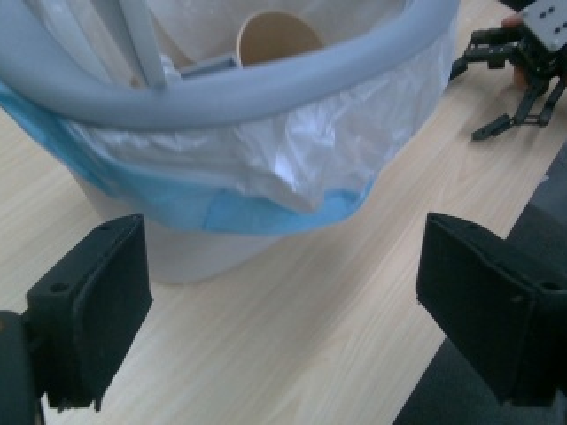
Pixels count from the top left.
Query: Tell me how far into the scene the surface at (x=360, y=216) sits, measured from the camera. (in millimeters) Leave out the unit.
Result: 402
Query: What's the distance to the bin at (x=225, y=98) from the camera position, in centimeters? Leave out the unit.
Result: 11.8
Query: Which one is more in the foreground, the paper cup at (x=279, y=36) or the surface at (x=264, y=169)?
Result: surface at (x=264, y=169)
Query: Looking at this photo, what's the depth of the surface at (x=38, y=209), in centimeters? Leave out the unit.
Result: 33.4
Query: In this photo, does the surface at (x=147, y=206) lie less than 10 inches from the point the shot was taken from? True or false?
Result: true
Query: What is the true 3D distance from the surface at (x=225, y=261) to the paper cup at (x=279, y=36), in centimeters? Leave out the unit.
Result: 18.2
